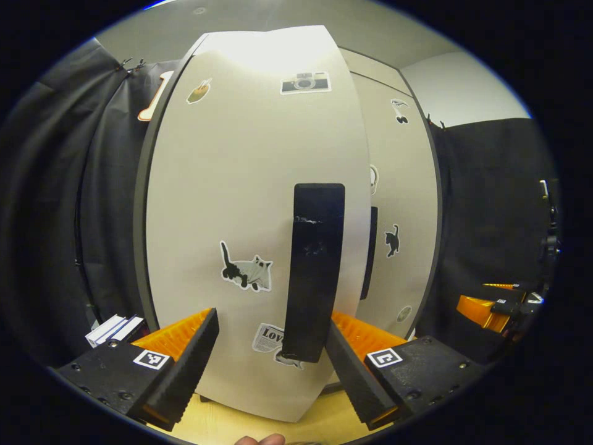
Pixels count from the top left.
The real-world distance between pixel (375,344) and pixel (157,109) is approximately 36.6 centimetres.
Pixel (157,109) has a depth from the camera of 18.3 centimetres.
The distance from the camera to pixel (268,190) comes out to 14.1 centimetres.
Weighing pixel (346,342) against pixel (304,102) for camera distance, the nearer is pixel (346,342).
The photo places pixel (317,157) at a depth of 13.3 centimetres.
